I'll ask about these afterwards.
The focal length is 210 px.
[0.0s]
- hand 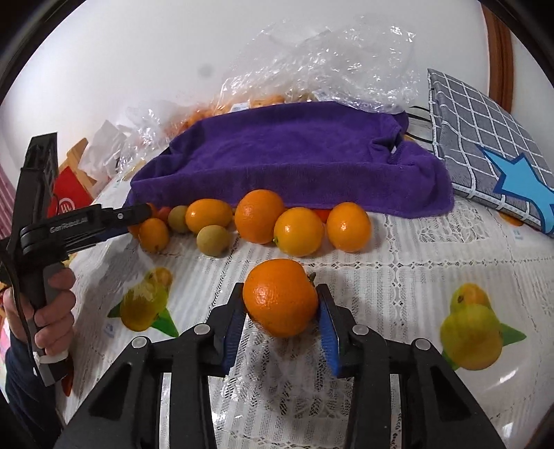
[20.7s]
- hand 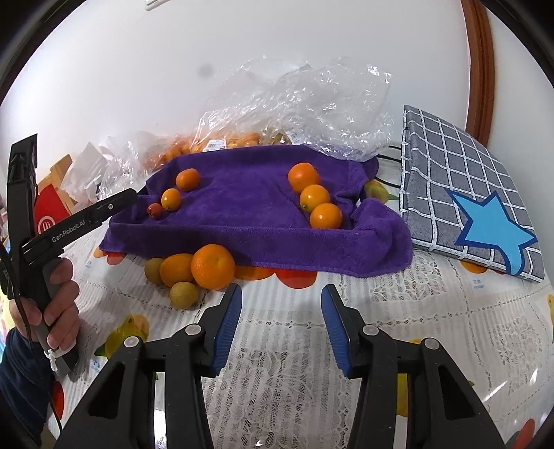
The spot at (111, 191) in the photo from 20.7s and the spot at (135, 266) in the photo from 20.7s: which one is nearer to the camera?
the spot at (135, 266) in the photo from 20.7s
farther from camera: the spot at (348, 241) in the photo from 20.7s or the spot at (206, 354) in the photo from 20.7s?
the spot at (348, 241) in the photo from 20.7s
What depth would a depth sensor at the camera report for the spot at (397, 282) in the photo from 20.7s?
168 mm
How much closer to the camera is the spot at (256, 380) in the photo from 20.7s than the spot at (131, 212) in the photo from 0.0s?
39 mm
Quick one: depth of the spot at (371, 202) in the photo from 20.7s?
193 mm
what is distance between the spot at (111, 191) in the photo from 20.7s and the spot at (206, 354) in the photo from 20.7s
457 mm
